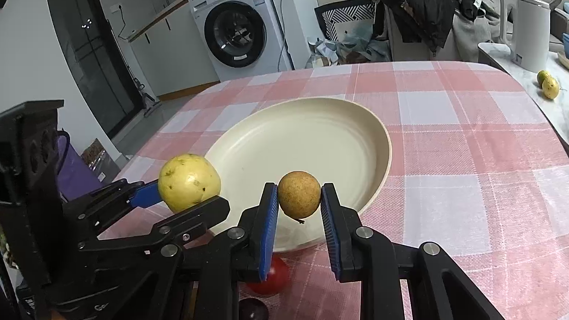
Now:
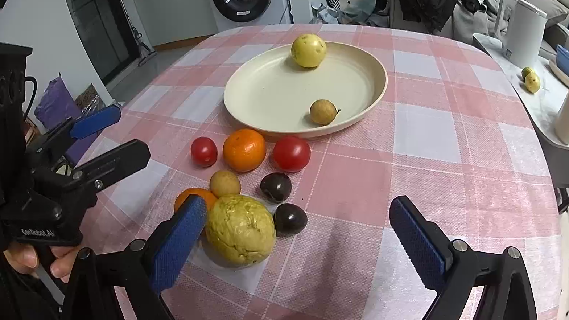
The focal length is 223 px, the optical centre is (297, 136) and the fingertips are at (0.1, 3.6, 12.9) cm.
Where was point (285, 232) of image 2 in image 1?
out of view
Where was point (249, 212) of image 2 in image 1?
out of view
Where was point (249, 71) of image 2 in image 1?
[227, 146]
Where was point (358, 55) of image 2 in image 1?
[354, 113]
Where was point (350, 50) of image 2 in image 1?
[344, 106]
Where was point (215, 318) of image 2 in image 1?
out of view
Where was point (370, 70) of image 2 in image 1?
[369, 133]
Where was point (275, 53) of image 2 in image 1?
[256, 119]
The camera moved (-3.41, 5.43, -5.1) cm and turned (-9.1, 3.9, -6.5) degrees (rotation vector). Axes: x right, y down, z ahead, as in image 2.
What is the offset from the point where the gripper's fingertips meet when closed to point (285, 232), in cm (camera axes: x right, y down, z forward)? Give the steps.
Match in image 1: out of view, so can't triangulate
Depth by eye ≈ 14.5 cm
Right of the camera ≈ -0.9 cm
Down from the camera ≈ 6.7 cm
From the fingertips = (right, down, depth) - fingertips = (-0.9, 6.7, 14.5) - (0.1, 3.6, 12.9) = (-1.0, 3.1, 1.6) cm
Between the fingers? no
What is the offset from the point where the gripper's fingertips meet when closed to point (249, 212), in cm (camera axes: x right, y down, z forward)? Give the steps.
Match in image 1: out of view, so can't triangulate
Depth by eye ≈ 12.9 cm
Right of the camera ≈ -3.0 cm
Down from the camera ≈ 4.7 cm
From the fingertips = (right, down, depth) - fingertips = (-3.0, 4.7, 12.9) - (0.1, 3.6, 12.9) = (-3.1, 1.1, 0.0) cm
Between the fingers? maybe
